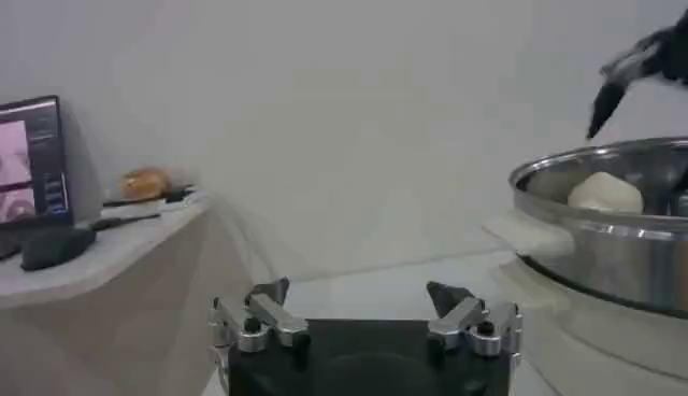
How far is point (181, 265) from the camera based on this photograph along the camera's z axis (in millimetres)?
768

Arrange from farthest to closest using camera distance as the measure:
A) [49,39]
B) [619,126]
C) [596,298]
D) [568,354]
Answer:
1. [49,39]
2. [619,126]
3. [568,354]
4. [596,298]

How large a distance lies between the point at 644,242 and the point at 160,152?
2.528 feet

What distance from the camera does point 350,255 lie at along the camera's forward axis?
0.731 metres

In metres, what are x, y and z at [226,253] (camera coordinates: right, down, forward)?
(-0.253, 0.108, 0.755)

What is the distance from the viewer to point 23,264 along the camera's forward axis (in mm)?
477

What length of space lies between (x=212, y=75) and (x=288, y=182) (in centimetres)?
25.2

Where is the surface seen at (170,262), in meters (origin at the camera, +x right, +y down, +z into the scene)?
(-0.380, 0.129, 0.769)

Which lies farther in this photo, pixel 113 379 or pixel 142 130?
pixel 113 379

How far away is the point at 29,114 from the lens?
28.42 inches

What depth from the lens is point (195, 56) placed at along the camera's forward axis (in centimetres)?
68.1

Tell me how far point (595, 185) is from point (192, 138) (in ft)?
2.238

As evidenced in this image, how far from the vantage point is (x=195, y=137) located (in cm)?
71.3

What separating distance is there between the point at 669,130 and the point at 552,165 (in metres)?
0.390

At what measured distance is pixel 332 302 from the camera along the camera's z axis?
642 mm

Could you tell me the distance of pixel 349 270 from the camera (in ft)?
2.416

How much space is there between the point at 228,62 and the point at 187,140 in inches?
6.88

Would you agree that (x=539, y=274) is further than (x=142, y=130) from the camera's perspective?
No

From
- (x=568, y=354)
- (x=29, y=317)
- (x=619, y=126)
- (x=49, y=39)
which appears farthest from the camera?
(x=29, y=317)

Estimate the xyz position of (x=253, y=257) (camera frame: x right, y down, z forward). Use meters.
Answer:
(-0.194, 0.117, 0.751)

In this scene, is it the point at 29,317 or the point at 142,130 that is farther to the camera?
the point at 29,317

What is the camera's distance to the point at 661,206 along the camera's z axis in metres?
0.427
